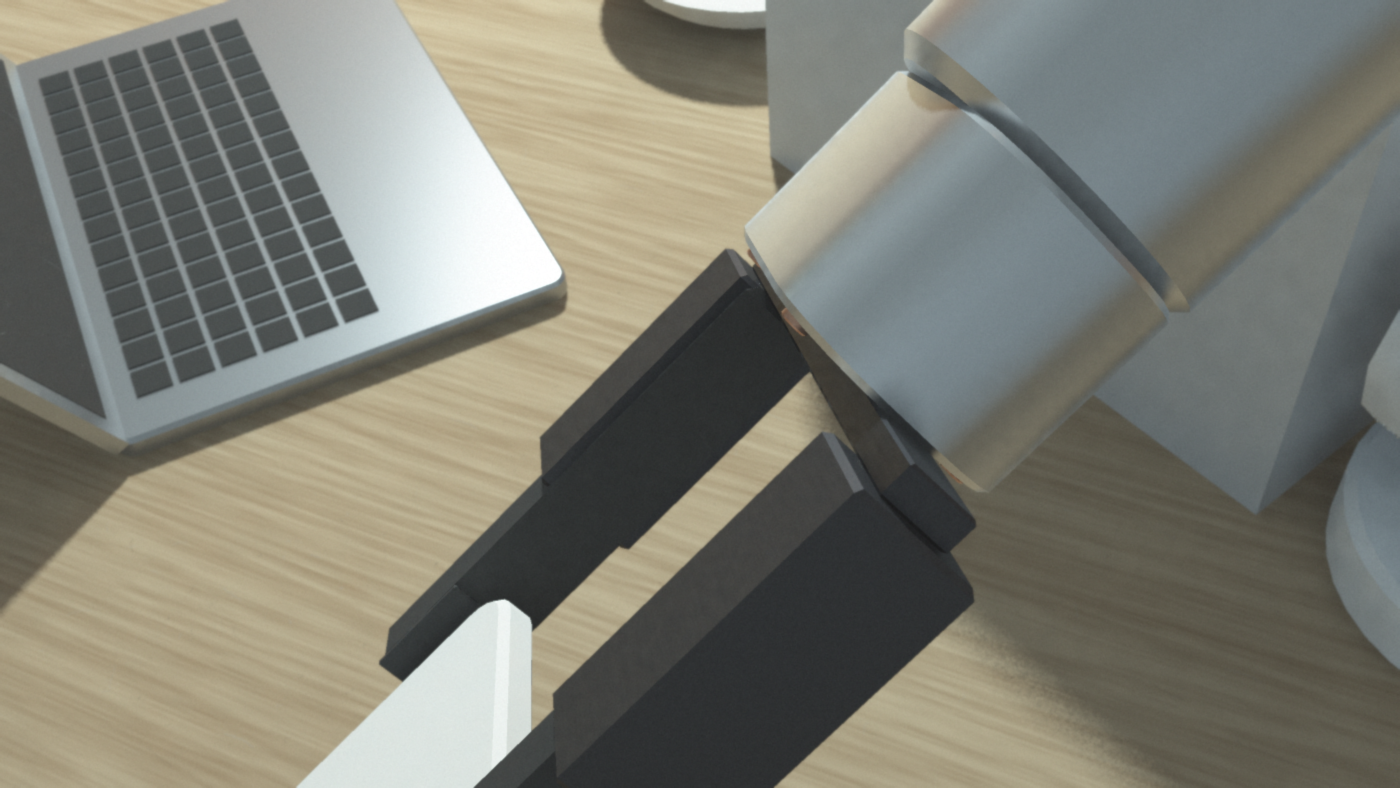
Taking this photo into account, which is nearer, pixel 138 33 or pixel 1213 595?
pixel 1213 595

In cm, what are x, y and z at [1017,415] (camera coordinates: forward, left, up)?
(21.0, -4.4, -0.3)

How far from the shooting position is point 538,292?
2.294 ft

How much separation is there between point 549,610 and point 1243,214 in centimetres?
14.6

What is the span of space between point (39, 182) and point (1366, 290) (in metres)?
0.610

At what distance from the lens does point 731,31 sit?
33.18 inches

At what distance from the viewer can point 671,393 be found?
0.276 meters

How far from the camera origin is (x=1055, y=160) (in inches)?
7.98

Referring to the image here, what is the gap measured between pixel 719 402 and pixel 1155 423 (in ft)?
1.296

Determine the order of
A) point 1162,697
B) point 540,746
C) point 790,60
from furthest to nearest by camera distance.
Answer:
point 790,60 > point 1162,697 > point 540,746

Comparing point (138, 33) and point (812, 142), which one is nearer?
point (812, 142)

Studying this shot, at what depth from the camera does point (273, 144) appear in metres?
0.779

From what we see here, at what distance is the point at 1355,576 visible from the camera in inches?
21.98

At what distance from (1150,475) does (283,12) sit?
1.778 feet

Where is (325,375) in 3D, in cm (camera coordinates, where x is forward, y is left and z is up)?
(67.5, 16.6, 0.8)

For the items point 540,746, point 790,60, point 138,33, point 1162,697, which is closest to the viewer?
point 540,746

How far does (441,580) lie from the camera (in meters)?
0.292

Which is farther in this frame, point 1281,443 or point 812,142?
point 812,142

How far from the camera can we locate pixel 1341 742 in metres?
0.538

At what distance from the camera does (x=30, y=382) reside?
0.616 metres

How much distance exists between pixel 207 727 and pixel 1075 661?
32.4 cm

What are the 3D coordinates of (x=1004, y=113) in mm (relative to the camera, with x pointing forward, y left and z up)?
(205, -41, 38)

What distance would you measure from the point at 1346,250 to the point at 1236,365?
0.080 m
